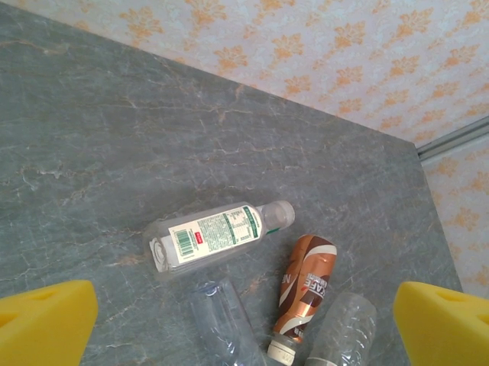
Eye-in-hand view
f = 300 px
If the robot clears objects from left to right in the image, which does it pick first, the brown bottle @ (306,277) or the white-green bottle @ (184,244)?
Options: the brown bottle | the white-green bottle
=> the white-green bottle
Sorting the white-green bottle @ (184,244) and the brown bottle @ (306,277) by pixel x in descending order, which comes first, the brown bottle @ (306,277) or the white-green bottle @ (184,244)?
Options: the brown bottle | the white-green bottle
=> the brown bottle
